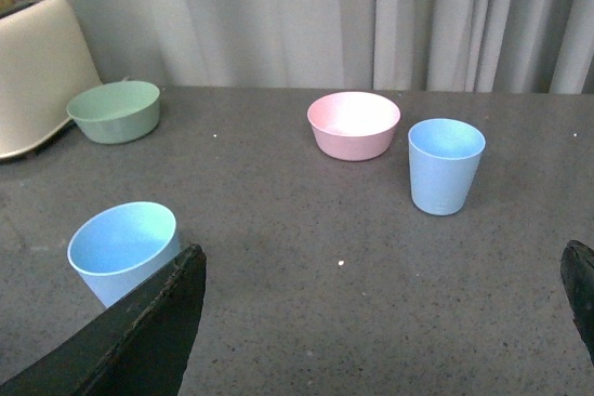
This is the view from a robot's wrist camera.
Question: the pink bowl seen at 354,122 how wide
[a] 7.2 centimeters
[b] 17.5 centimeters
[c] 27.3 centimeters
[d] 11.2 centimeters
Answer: d

